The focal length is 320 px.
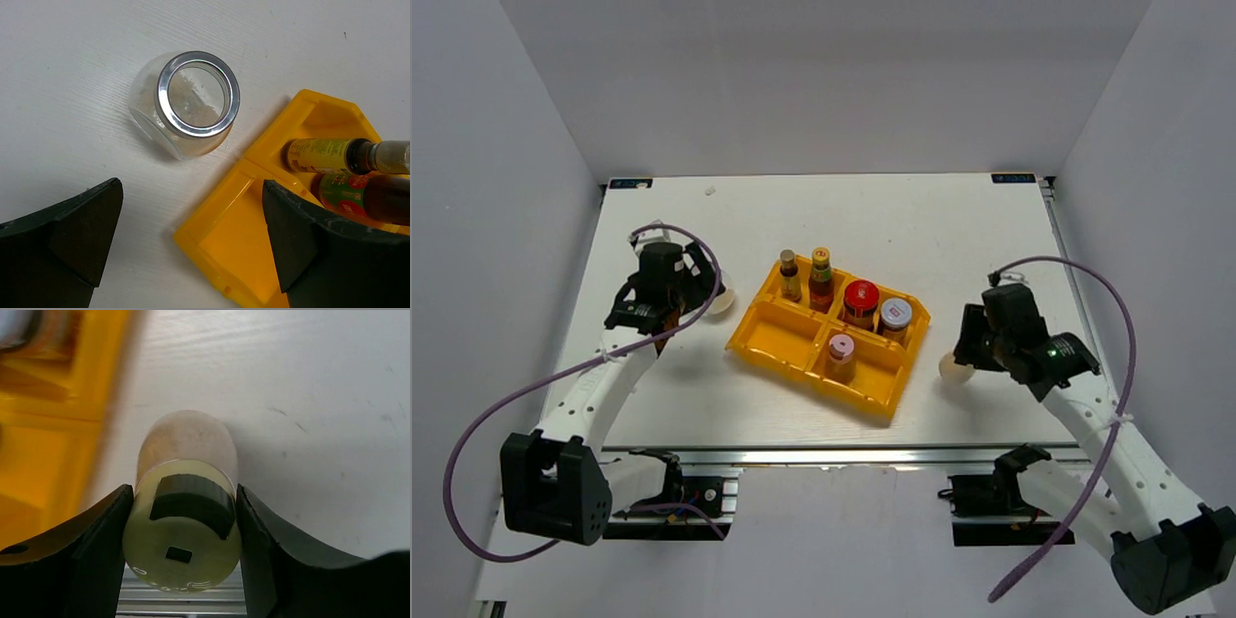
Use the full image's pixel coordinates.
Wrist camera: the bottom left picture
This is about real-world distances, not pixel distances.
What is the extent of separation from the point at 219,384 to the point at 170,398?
0.043 metres

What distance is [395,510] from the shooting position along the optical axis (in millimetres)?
267

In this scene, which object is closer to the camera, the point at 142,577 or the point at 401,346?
the point at 142,577

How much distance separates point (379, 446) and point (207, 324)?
16.8 cm

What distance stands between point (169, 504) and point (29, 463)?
0.239 meters

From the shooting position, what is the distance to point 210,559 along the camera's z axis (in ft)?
0.385

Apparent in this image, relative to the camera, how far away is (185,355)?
0.256 meters

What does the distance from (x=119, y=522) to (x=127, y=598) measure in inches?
9.58

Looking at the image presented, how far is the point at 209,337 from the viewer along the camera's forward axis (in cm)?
25.0

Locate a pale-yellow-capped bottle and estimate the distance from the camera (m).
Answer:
(187,447), 0.146 m

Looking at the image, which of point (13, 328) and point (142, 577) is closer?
point (142, 577)

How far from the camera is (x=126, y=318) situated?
0.749ft

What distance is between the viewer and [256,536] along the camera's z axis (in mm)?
92

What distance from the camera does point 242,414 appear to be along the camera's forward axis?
262 millimetres

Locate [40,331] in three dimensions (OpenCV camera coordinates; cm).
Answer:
(-10.3, -8.4, 19.4)

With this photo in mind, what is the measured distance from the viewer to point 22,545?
0.257ft

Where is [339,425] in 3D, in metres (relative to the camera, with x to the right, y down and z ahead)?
(0.107, -0.031, 0.255)

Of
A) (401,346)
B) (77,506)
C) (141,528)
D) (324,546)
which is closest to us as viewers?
(324,546)
